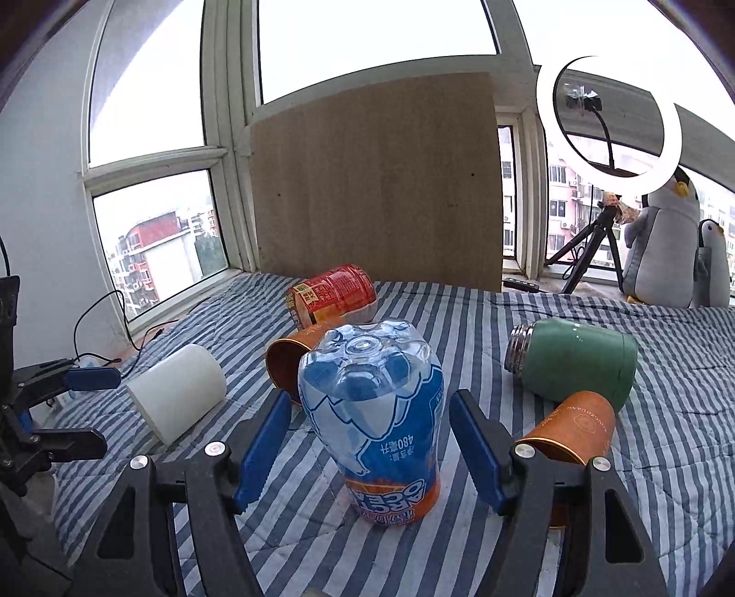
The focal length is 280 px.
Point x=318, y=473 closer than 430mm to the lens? yes
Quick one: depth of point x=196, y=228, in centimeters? 63.8cm
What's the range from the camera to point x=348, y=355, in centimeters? 11.3cm
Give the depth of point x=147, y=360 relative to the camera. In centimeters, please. 36.7cm
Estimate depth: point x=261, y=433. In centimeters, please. 8.3cm
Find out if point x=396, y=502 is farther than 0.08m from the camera yes
